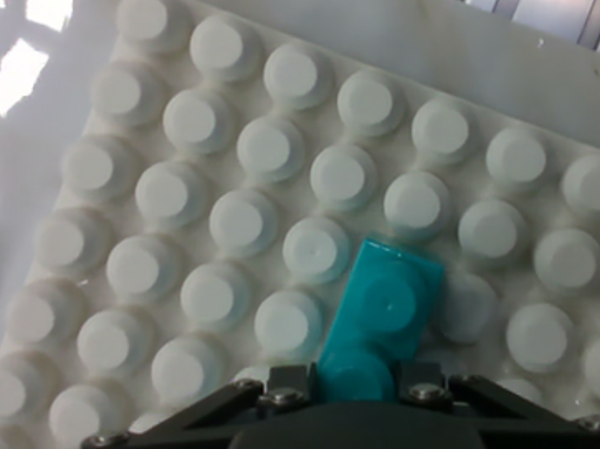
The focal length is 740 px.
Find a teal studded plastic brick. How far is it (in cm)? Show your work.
Position in the image: (394, 278)
Edges: (337, 315), (417, 345)
Size in the image = sqrt((417 - 337)^2 + (345 - 315)^2) = 85 px
Real size: about 2.6 cm
Depth = focal length * real size / size in the image = 740 * 2.6 / 85 = 22.6 cm
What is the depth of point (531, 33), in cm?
33.6
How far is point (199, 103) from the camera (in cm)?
30.1
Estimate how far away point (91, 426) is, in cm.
30.0
